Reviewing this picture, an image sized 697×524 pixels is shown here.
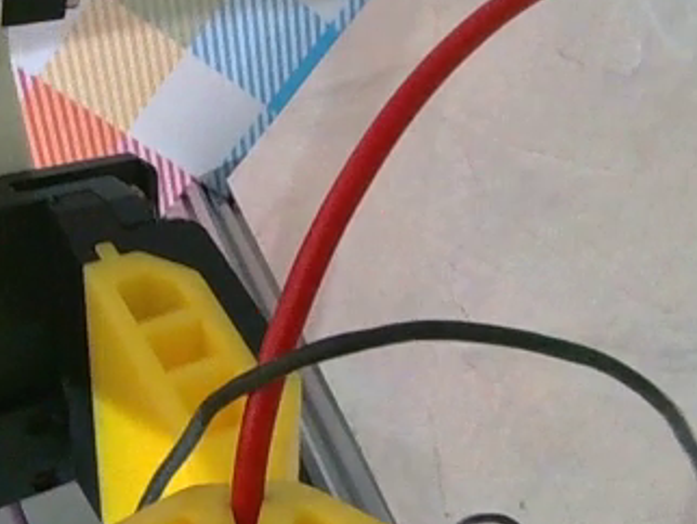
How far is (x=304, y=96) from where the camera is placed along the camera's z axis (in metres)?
0.655

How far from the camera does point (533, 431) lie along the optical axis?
362 mm

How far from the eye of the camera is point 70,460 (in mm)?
177

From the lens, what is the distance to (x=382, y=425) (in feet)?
1.398

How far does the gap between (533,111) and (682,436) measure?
200 mm

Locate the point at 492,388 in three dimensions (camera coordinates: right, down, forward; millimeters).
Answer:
(62, 55, 388)

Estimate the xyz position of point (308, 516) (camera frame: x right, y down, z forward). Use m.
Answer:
(-0.004, 0.025, 0.084)

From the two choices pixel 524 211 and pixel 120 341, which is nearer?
pixel 120 341

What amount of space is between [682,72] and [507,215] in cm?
10.0

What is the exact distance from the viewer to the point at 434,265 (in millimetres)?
454

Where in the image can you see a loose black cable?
(416,328)

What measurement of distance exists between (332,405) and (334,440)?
0.87 inches

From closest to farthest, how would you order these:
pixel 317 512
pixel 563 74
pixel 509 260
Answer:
pixel 317 512 < pixel 509 260 < pixel 563 74

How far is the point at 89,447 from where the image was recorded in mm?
164

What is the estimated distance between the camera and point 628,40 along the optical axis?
0.427m

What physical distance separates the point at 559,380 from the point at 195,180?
1.470 ft

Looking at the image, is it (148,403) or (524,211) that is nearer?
(148,403)

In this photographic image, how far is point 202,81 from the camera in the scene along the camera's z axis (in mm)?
695
